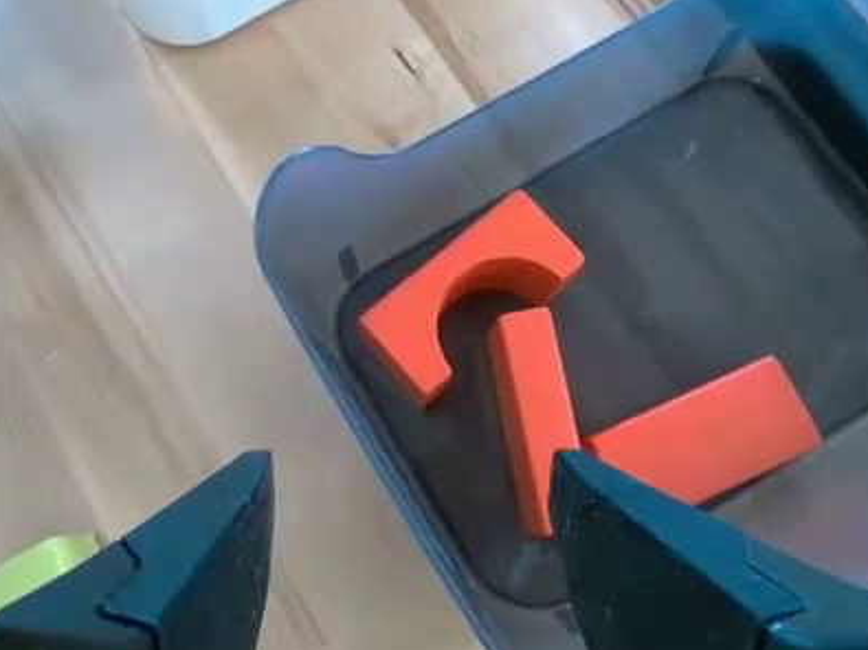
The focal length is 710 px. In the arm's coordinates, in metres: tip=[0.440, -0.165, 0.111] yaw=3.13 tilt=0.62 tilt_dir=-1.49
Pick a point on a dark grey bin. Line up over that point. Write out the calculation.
Dark grey bin: at (295, 205)
Spot straight below the gripper: (409, 514)
Gap right in the image ~ -0.026 m
Gap up in the image ~ 0.066 m
Image right, in the arm's axes = (cos(yaw), sin(yaw)) = (cos(3.13), sin(3.13)) = (-1.000, 0.012)
Image up, in the arm's axes = (-sin(yaw), cos(yaw)) = (-0.012, -1.000)
Move = gap right * image right + gap up * image up = -0.026 * (-1.000, 0.012) + 0.066 * (-0.012, -1.000) = (0.025, -0.066) m
Goal = tip + move = (0.440, -0.165) + (0.025, -0.066) = (0.465, -0.231) m
Length of the move = sqrt(0.025**2 + (-0.066)**2) = 0.071 m
Already lined up (within 0.02 m)? 0.071 >= 0.02, so no
